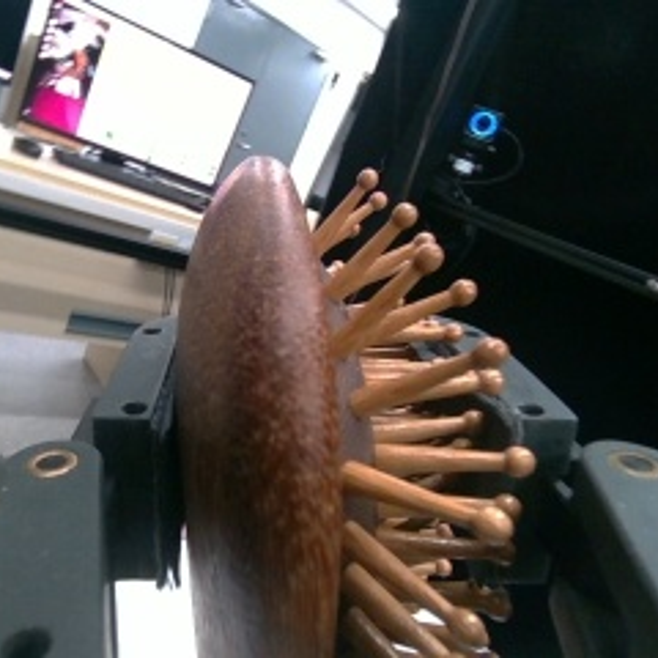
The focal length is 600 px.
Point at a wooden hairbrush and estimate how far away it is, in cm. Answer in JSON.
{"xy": [319, 453], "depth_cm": 6.7}
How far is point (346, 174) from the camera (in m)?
1.43
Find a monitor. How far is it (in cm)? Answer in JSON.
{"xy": [124, 91], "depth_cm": 167.7}
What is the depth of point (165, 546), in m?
0.09
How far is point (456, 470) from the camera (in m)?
0.09
